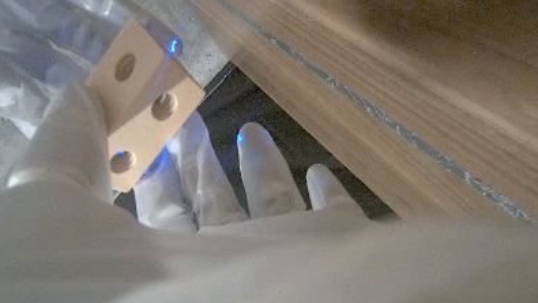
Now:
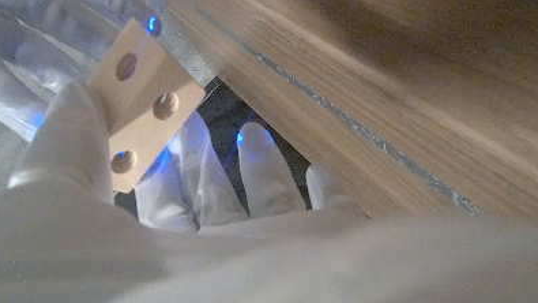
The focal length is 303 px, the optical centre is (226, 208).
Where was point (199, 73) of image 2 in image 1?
[212, 57]
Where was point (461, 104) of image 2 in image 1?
[472, 83]
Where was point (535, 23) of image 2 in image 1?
out of view
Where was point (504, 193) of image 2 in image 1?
[515, 171]
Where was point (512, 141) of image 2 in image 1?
[522, 119]
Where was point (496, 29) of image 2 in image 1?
[506, 8]
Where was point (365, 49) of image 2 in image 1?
[379, 30]
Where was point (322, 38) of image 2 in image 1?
[336, 20]
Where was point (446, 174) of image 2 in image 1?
[458, 154]
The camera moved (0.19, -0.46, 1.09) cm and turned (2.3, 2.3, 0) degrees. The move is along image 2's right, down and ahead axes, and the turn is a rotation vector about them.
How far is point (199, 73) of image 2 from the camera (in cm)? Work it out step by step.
In image 1: (212, 57)
Lens distortion: small, but non-square pixels can throw off triangulation
Depth ≈ 79.1 cm
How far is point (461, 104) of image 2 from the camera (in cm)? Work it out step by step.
In image 1: (472, 83)
Lens distortion: small, but non-square pixels can throw off triangulation
Depth ≈ 16.1 cm
